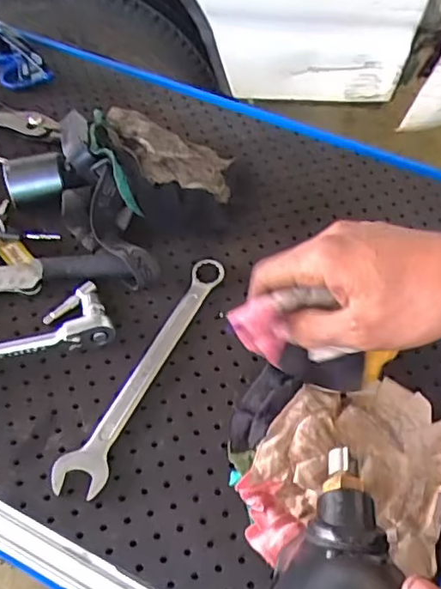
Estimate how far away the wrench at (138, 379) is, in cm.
43.8
